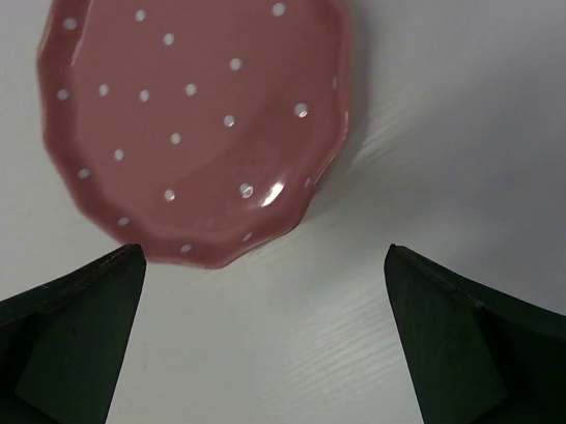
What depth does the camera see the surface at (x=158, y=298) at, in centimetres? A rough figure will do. 26 centimetres from the camera.
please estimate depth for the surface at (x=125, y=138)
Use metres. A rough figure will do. Somewhere near 0.24 metres.
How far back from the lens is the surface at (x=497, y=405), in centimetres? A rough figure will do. 8 centimetres.
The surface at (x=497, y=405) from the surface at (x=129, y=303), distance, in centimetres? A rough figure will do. 11 centimetres or so.
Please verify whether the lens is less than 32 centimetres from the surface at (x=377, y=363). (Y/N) Y
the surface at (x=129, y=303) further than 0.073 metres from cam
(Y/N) Y
